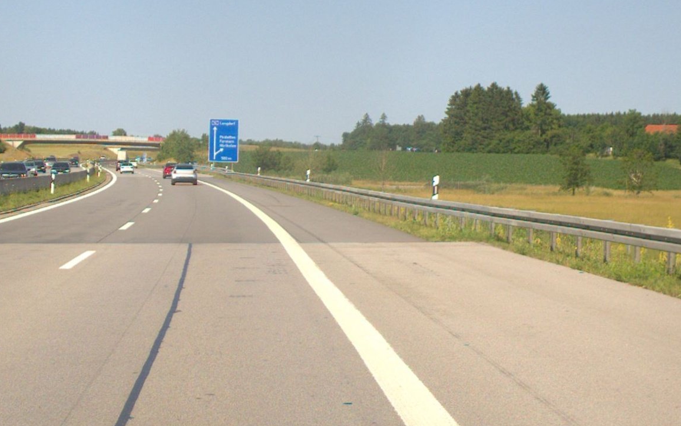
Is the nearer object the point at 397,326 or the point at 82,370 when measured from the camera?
the point at 82,370

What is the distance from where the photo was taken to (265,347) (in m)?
17.1

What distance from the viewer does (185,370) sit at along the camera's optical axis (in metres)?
15.2

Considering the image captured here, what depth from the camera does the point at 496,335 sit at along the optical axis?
1850cm

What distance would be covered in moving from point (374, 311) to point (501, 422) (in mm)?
9012

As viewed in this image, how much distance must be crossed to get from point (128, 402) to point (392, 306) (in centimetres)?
911

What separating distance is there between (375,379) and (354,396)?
1.09 metres

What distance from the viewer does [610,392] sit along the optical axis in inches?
548

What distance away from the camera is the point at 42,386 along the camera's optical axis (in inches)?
553

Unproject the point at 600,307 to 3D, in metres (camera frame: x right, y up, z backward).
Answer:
(2.84, -1.02, -22.19)

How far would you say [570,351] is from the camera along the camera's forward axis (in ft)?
55.8

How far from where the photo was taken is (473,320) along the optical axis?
66.9 feet

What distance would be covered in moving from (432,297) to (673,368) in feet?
27.4

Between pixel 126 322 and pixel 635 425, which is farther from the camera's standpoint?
pixel 126 322

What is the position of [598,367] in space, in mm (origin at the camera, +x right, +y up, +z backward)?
(1977, -1179, -15594)

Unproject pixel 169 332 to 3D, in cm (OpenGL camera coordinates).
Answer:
(-159, -110, -1871)

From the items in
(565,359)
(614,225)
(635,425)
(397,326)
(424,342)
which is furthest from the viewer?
(614,225)

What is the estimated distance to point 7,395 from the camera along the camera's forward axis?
13.5 meters

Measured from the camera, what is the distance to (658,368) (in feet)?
51.0

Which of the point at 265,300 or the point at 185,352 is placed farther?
the point at 265,300

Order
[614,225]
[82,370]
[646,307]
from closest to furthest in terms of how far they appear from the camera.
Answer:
[82,370], [646,307], [614,225]

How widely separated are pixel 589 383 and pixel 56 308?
857 cm

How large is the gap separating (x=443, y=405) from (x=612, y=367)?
289cm
